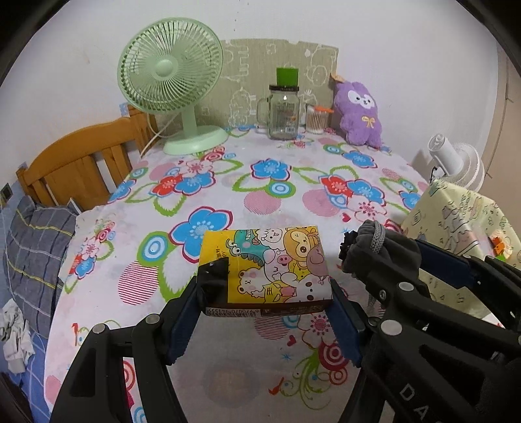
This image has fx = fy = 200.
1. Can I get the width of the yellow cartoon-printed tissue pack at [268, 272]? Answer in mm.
49
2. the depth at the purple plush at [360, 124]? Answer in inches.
17.3
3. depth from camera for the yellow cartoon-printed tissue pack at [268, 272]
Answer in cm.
10.6
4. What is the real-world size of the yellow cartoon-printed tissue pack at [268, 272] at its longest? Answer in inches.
2.8
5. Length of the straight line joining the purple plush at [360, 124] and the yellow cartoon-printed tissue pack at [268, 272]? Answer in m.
0.518
